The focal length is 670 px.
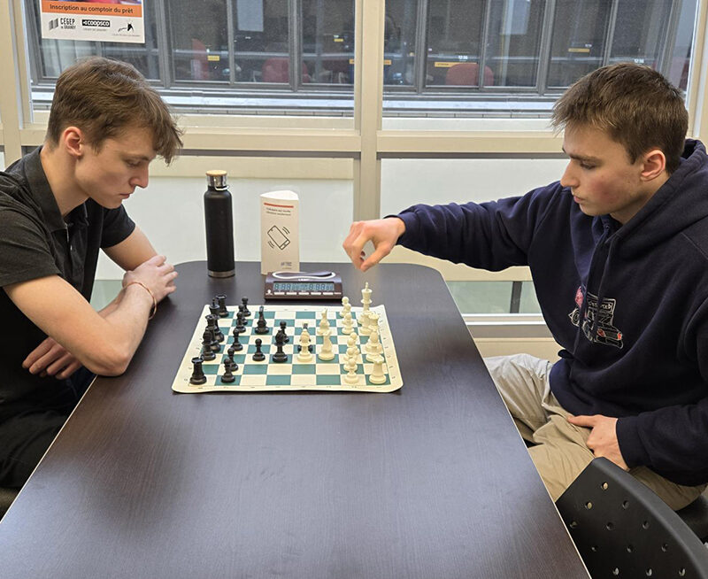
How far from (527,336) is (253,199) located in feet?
4.17

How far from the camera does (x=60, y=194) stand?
1.49m

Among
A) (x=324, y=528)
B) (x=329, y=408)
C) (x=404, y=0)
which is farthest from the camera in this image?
(x=404, y=0)

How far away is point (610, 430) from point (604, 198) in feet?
1.56

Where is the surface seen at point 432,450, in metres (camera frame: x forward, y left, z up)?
(1.04, -0.12, -0.25)

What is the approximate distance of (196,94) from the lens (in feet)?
8.21

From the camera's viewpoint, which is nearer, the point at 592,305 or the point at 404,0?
the point at 592,305

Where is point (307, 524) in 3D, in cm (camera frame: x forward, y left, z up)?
(87, 6, -30)

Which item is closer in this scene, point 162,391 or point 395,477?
point 395,477

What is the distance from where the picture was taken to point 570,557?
2.71 ft

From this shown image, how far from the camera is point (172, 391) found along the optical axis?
1.21 meters

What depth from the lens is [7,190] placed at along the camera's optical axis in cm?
138

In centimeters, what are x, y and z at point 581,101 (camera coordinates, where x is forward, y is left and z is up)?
(138, -47, 39)

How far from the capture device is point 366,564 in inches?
31.5

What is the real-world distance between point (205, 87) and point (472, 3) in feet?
3.38

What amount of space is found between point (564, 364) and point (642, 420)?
0.36 m

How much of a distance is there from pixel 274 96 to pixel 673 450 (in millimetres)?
1879

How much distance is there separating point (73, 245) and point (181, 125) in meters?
1.04

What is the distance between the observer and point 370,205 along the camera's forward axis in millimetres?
2555

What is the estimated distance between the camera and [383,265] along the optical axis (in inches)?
78.1

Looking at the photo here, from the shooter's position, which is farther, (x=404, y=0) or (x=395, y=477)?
(x=404, y=0)

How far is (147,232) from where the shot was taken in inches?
111

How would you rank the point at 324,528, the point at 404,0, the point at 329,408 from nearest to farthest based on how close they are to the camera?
the point at 324,528 → the point at 329,408 → the point at 404,0
